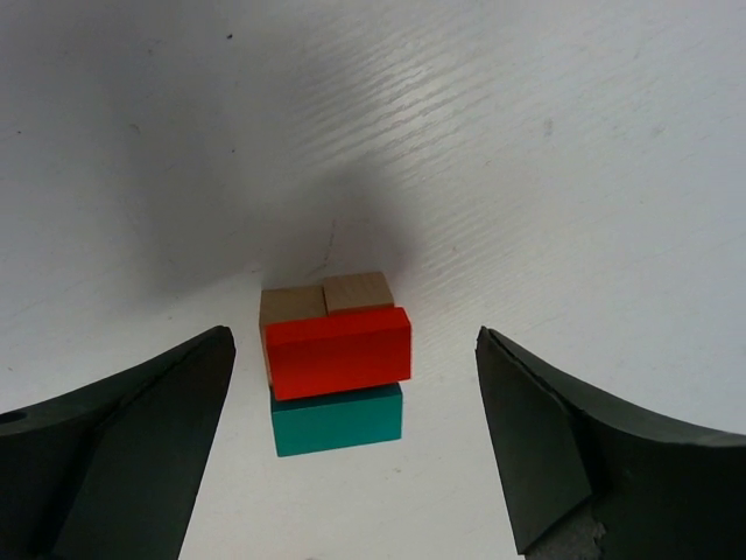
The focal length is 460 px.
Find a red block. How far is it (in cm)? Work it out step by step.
Pixel: (353, 350)
Endpoints: (269, 363), (410, 344)
Span in pixels = √((410 − 269)² + (363 − 344)²) = 142 px
Real span ≈ 5.0 cm
Depth = focal length × real span / span in pixels = 460 × 5.0 / 142 = 16.2 cm
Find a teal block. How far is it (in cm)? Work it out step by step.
Pixel: (364, 417)
Endpoints: (272, 423), (400, 416)
Span in pixels = √((400 − 272)² + (423 − 416)²) = 128 px
Real span ≈ 4.9 cm
Depth = focal length × real span / span in pixels = 460 × 4.9 / 128 = 17.6 cm
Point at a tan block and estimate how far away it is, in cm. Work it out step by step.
Pixel: (353, 292)
Endpoints: (324, 296), (388, 288)
Span in pixels = √((388 − 324)² + (296 − 288)²) = 64 px
Real span ≈ 2.5 cm
Depth = focal length × real span / span in pixels = 460 × 2.5 / 64 = 18.0 cm
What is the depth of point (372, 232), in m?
0.178
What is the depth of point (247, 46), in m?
0.139
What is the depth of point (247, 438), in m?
0.219
